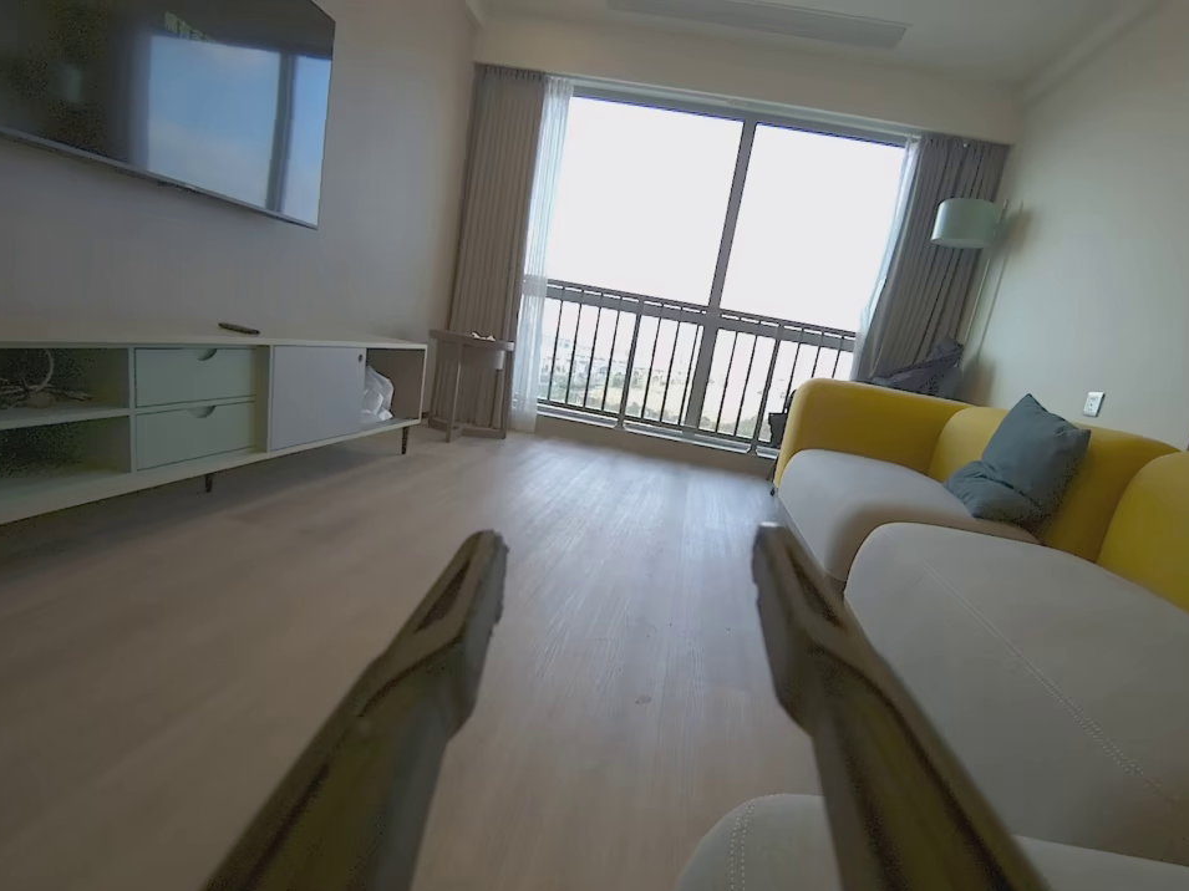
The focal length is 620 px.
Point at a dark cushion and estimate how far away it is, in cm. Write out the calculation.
Position in the image: (1009, 487)
Opposite edges: (982, 518), (1068, 422)
Size in pixels = √((1068 - 982)² + (518 - 422)²) = 129 px
Actual size ≈ 33.2 cm
Distance from the camera = focal length · actual size / size in pixels = 620 · 33.2 / 129 = 159.6 cm
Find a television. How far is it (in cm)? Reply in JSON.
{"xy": [173, 88], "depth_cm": 152.8}
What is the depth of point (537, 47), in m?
3.25
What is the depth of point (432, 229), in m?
3.14
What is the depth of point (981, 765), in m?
0.83
